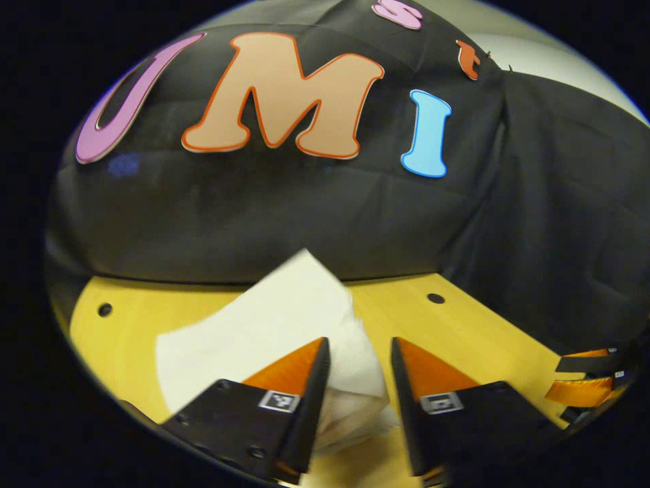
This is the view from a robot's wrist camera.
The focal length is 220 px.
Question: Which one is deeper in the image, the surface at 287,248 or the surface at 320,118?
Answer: the surface at 287,248

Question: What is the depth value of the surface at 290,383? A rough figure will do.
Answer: 75 millimeters

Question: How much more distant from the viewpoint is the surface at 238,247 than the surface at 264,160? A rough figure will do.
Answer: 62 millimeters

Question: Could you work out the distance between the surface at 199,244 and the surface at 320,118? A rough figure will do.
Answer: 337 millimeters

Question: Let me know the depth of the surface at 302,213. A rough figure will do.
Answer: 402 millimeters

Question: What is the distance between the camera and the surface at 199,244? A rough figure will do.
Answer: 367 millimeters

